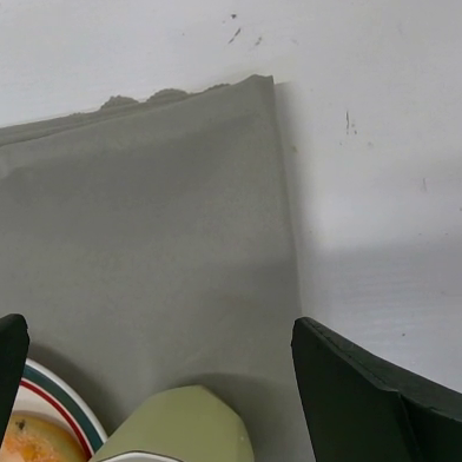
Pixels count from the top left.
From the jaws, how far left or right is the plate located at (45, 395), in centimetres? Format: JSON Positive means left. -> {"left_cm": 8.1}
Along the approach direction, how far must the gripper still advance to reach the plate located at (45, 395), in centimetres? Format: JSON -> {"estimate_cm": 5.1}
